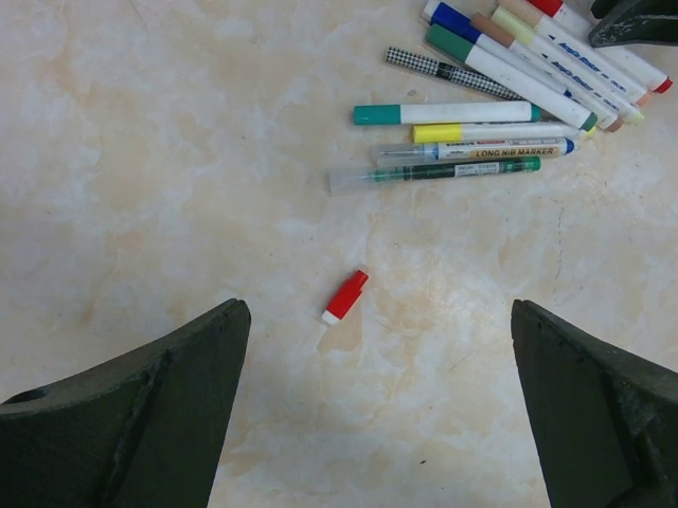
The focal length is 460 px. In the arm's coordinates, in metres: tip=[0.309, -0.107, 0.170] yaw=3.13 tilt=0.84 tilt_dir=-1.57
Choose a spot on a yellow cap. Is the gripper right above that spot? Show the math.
Yellow cap: pixel (441, 132)
Spot straight below the gripper: (380, 274)
Error right in the image ≈ 0.039 m
Error up in the image ≈ 0.094 m
Image right, in the arm's axes = (cos(yaw), sin(yaw)) = (cos(3.13), sin(3.13)) = (-1.000, 0.012)
Image up, in the arm's axes = (-sin(yaw), cos(yaw)) = (-0.012, -1.000)
Move = error right * image right + error up * image up = 0.039 * (-1.000, 0.012) + 0.094 * (-0.012, -1.000) = (-0.040, -0.094) m
Target = tip + move = (0.309, -0.107) + (-0.040, -0.094) = (0.269, -0.201) m
Length of the move = sqrt((-0.040)^2 + (-0.094)^2) = 0.102 m
Lined up (within 0.02 m)? 0.102 >= 0.02, so no
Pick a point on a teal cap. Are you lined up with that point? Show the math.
Teal cap: pixel (375, 113)
Spot straight below the gripper: (380, 274)
Error right in the image ≈ -0.003 m
Error up in the image ≈ 0.105 m
Image right, in the arm's axes = (cos(yaw), sin(yaw)) = (cos(3.13), sin(3.13)) = (-1.000, 0.012)
Image up, in the arm's axes = (-sin(yaw), cos(yaw)) = (-0.012, -1.000)
Move = error right * image right + error up * image up = -0.003 * (-1.000, 0.012) + 0.105 * (-0.012, -1.000) = (0.002, -0.105) m
Target = tip + move = (0.309, -0.107) + (0.002, -0.105) = (0.311, -0.212) m
Length of the move = sqrt(0.002^2 + (-0.105)^2) = 0.105 m
Lined up (within 0.02 m)? 0.105 >= 0.02, so no
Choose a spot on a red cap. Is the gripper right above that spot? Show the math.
Red cap: pixel (346, 295)
Spot straight below the gripper: (380, 274)
Error right in the image ≈ -0.022 m
Error up in the image ≈ -0.012 m
Image right, in the arm's axes = (cos(yaw), sin(yaw)) = (cos(3.13), sin(3.13)) = (-1.000, 0.012)
Image up, in the arm's axes = (-sin(yaw), cos(yaw)) = (-0.012, -1.000)
Move = error right * image right + error up * image up = -0.022 * (-1.000, 0.012) + (-0.012) * (-0.012, -1.000) = (0.022, 0.012) m
Target = tip + move = (0.309, -0.107) + (0.022, 0.012) = (0.331, -0.095) m
Length of the move = sqrt(0.022^2 + 0.012^2) = 0.025 m
Lined up (within 0.02 m)? 0.025 >= 0.02, so no
